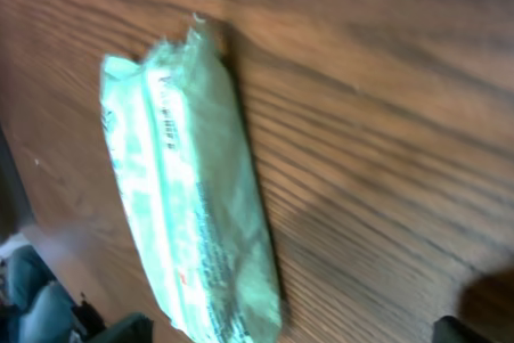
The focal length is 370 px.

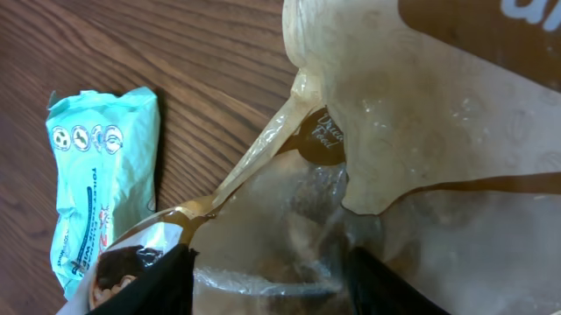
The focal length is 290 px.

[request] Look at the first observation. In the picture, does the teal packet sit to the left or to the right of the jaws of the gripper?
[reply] Left.
